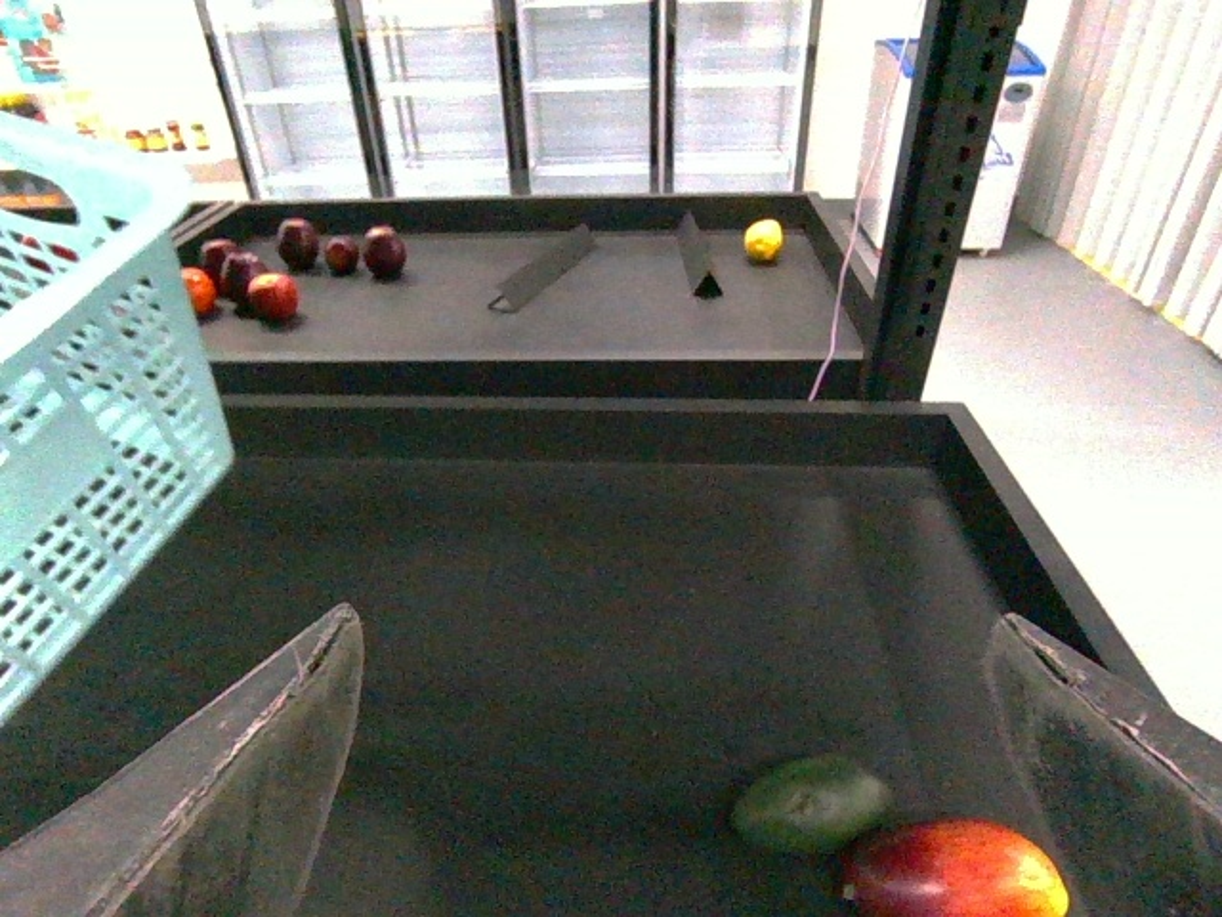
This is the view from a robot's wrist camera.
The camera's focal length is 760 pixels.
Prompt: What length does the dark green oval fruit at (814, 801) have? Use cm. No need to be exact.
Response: close to 9 cm

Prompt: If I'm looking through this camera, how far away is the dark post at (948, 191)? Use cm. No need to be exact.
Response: 71 cm, roughly.

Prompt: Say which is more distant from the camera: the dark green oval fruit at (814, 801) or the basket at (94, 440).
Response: The dark green oval fruit, I'd say.

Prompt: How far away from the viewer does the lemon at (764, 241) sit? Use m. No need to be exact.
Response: About 1.38 m from the camera.

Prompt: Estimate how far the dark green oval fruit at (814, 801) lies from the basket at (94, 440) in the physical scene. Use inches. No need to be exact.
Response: My estimate is 17 in.

